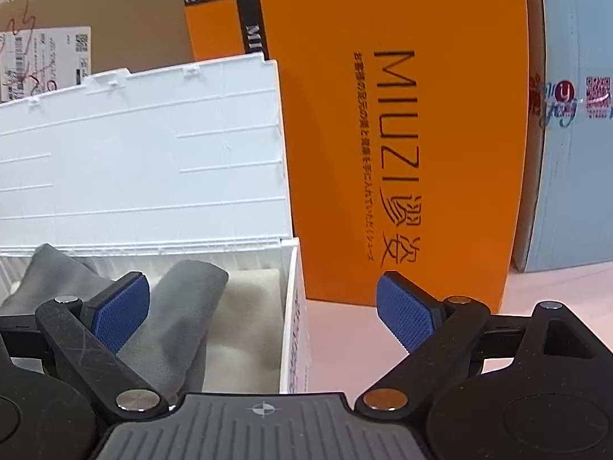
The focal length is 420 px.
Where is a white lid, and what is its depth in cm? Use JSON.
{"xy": [120, 160], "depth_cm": 23.5}
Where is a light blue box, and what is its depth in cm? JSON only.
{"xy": [590, 170], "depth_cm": 24.2}
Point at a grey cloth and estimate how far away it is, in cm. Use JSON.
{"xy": [167, 351], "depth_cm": 14.4}
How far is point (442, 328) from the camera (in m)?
0.079
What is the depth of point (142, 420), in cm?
5.3
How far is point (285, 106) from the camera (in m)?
0.251
